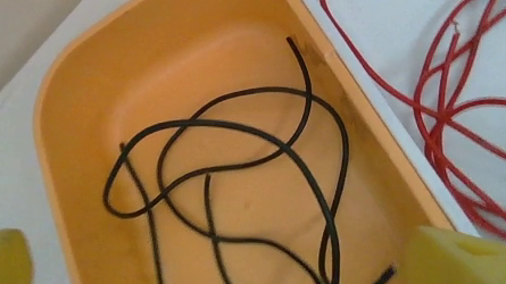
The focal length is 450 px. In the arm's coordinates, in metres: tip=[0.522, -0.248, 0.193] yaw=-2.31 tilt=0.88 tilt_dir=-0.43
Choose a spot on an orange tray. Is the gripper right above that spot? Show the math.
Orange tray: at (204, 35)
Spot straight below the gripper: (326, 257)
Gap right in the picture ~ -0.062 m
Gap up in the picture ~ 0.136 m
Picture right, in the arm's axes = (cos(yaw), sin(yaw)) = (cos(-2.31), sin(-2.31)) = (-0.674, -0.739)
Picture up, in the arm's axes = (-sin(yaw), cos(yaw)) = (0.739, -0.674)
Move = gap right * picture right + gap up * picture up = -0.062 * (-0.674, -0.739) + 0.136 * (0.739, -0.674) = (0.142, -0.046) m
Goal = tip + move = (0.522, -0.248) + (0.142, -0.046) = (0.664, -0.294) m
Length of the move = sqrt(0.142**2 + (-0.046)**2) = 0.149 m
Lined up (within 0.02 m)? 0.149 >= 0.02, so no
